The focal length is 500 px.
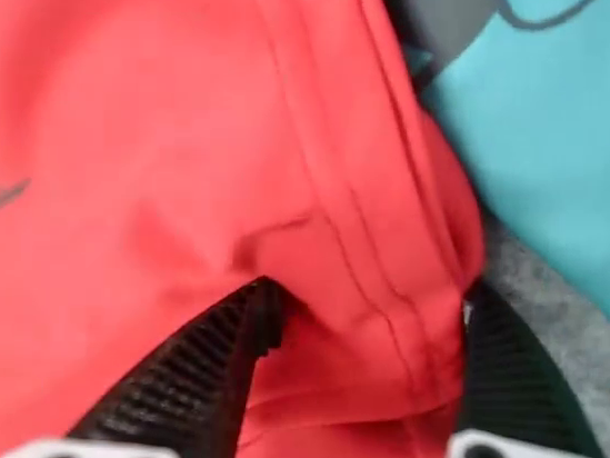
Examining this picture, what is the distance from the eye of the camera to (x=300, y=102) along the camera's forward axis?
0.344ft

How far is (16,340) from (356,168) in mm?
113

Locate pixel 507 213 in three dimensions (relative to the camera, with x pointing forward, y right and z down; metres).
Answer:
(0.108, 0.043, -0.003)

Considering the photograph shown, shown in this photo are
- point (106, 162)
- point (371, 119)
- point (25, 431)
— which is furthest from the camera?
point (25, 431)

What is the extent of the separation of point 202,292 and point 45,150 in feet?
0.180

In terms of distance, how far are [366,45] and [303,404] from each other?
8.6 centimetres

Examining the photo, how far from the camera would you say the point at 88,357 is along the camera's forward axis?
143 mm

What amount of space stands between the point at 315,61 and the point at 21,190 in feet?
0.286

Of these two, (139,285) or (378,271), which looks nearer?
(378,271)

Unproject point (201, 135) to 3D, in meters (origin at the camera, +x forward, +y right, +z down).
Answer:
(0.119, -0.024, -0.022)

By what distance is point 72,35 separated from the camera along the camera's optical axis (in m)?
0.120

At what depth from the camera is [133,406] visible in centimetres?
8.8

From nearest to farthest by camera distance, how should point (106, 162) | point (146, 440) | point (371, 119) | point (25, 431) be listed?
point (146, 440) < point (371, 119) < point (106, 162) < point (25, 431)

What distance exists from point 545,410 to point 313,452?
6.7 cm

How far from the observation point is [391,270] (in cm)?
10.9

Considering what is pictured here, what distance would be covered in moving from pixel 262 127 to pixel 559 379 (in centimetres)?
7.7

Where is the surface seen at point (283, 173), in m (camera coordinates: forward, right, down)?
(0.114, -0.005, -0.012)

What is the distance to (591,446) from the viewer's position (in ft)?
0.248

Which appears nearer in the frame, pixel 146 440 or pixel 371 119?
pixel 146 440

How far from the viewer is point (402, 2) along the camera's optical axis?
98 millimetres

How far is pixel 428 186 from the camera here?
0.339ft

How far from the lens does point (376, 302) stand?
11.2cm

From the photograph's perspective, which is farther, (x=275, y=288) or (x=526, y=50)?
(x=275, y=288)
